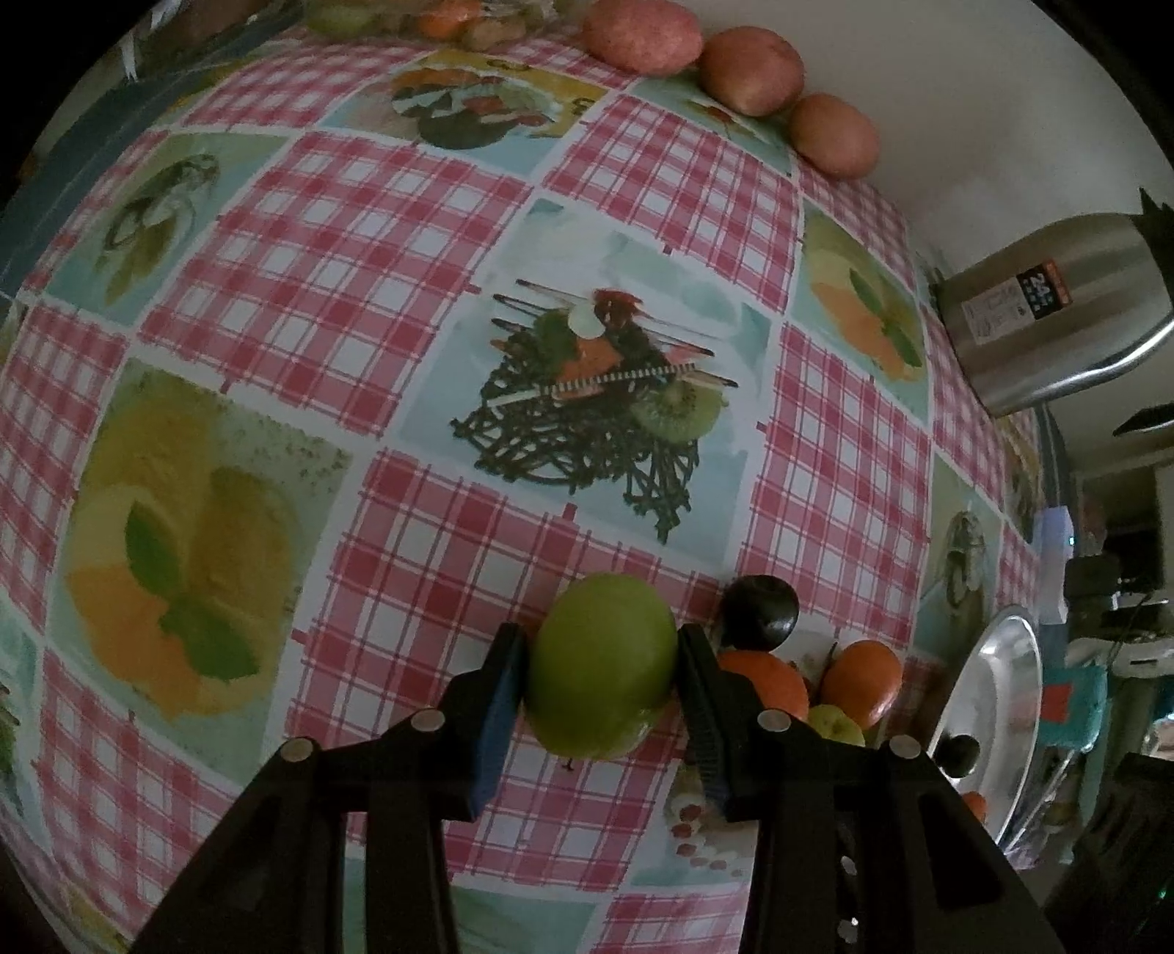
A tool is carried from the green fruit @ x=605, y=647 straight over to the green apple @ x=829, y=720. Does it head right or left in the picture? Right.
If the green apple is tapped gently on its left side as the camera sees it, so it shifts a bit, are the green fruit @ x=605, y=647 and the green apple further apart or closer together afterwards? Further apart.
If this picture were projected onto a translucent screen, which side would the orange @ x=780, y=687 be on for someone watching from behind it: right or left? Left.
